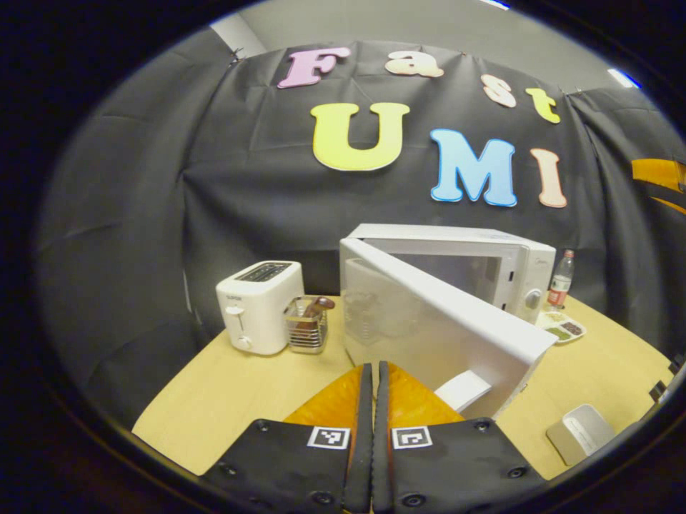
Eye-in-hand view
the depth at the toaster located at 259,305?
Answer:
408 mm.
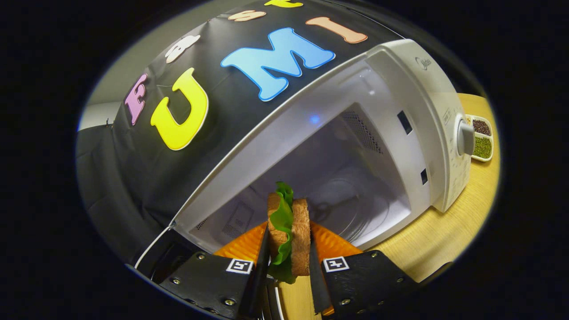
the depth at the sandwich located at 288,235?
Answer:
107 mm.
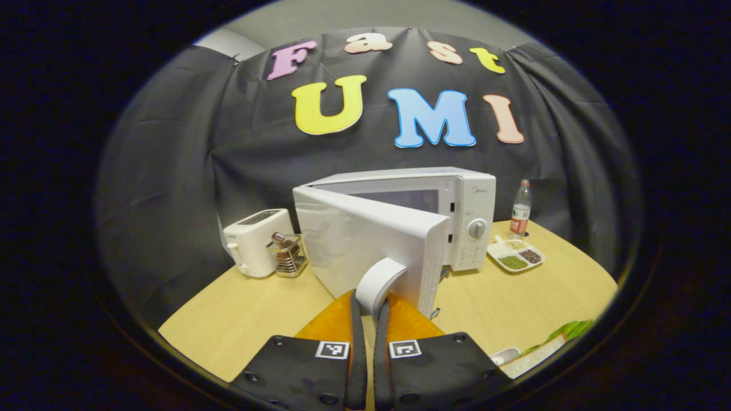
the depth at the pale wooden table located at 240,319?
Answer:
262 mm.
